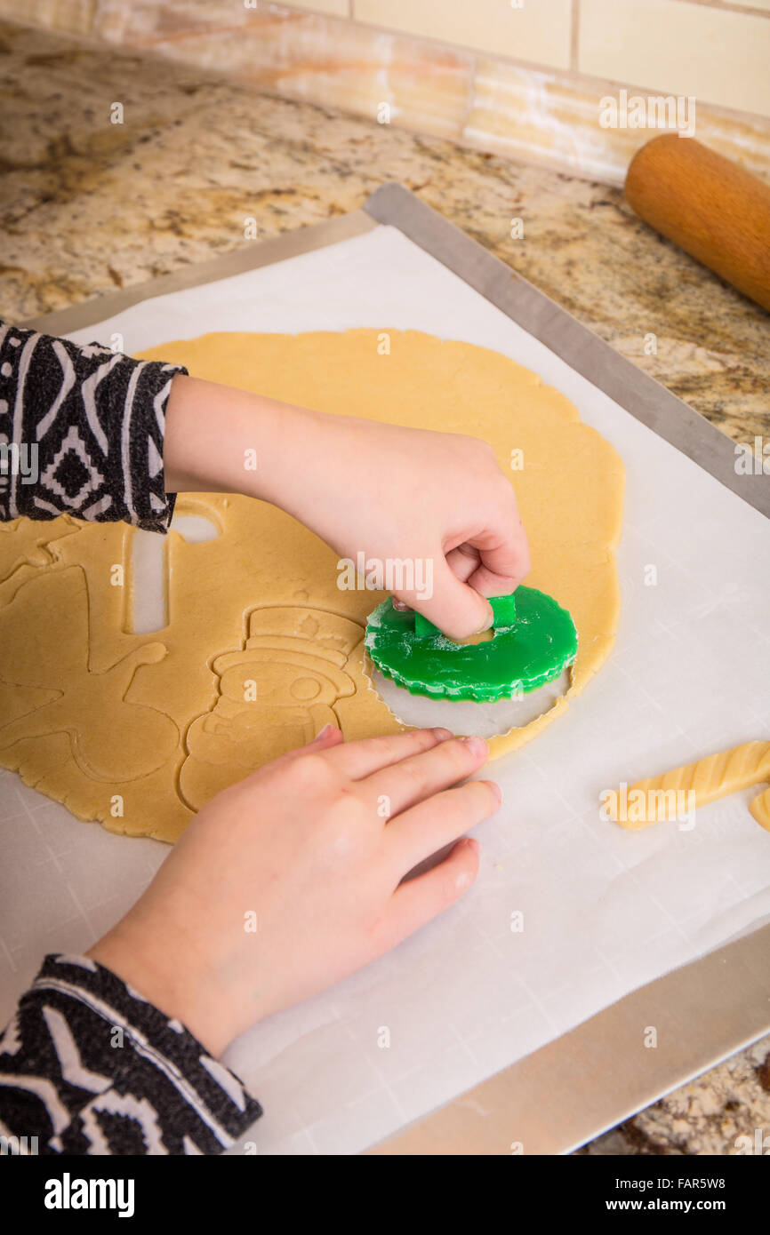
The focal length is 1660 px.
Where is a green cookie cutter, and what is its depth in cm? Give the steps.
Pixel: (475, 665)
Endpoints: (371, 657), (576, 642)
Apparent size = sqrt((576 - 371)^2 + (657 - 642)^2) = 206 px
Physical size: about 8.0 cm
Distance = focal length * physical size / apparent size = 1660 * 8.0 / 206 = 64.5 cm
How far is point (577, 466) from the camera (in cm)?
73.8
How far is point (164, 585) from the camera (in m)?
0.70
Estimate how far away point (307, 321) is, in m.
0.83
